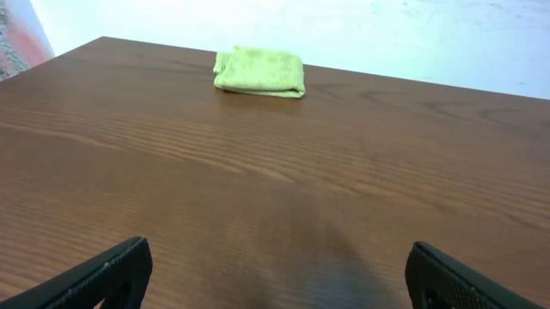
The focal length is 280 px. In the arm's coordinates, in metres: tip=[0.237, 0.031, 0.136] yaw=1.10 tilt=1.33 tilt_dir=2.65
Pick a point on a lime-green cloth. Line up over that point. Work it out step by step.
Lime-green cloth: at (256, 71)
Where the gripper would land: below the image
Gap right in the image ≈ -0.028 m
Gap up in the image ≈ 0.400 m
Image right, in the arm's axes = (cos(yaw), sin(yaw)) = (cos(1.10), sin(1.10)) = (0.454, 0.891)
Image up, in the arm's axes = (-sin(yaw), cos(yaw)) = (-0.891, 0.454)
Move = gap right × image right + gap up × image up = -0.028 × (0.454, 0.891) + 0.400 × (-0.891, 0.454) = (-0.369, 0.157) m
Target = tip + move = (0.237, 0.031) + (-0.369, 0.157) = (-0.132, 0.188) m
Length of the move = √((-0.369)² + 0.157²) = 0.401 m
Lined up before moving (within 0.02 m)? 0.401 ≥ 0.02, so no
